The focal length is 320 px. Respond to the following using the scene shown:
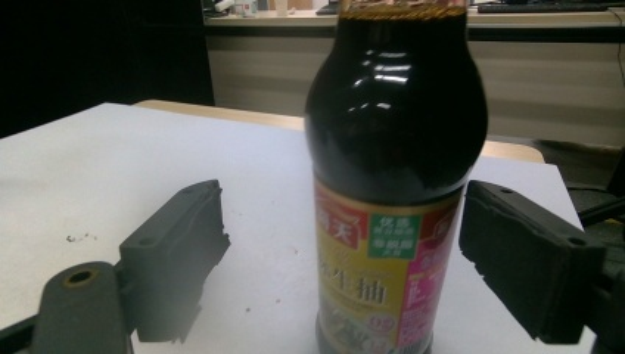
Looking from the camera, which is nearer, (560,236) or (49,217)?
(560,236)

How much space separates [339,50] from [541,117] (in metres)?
1.625

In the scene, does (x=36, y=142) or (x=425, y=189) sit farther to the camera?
(x=36, y=142)

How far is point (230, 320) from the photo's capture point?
220mm

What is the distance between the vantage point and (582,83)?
1257mm

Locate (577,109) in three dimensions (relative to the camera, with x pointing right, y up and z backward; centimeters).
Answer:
(109.2, 27.4, -131.0)

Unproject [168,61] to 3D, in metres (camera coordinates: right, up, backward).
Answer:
(-0.654, 0.526, -1.456)

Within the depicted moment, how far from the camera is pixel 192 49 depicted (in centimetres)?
141.9

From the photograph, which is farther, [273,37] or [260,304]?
[273,37]

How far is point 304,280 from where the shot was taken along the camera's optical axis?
0.810 ft

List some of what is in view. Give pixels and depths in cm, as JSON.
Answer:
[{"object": "bottle", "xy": [395, 183], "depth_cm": 8.3}]

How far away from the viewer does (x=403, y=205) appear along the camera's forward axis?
0.087m

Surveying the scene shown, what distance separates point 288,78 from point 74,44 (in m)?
0.879

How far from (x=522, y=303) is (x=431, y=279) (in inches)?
1.31

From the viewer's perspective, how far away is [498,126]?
1443 mm

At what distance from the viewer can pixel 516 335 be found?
0.662 ft

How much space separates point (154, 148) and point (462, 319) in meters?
0.446

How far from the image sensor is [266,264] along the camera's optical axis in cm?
26.4
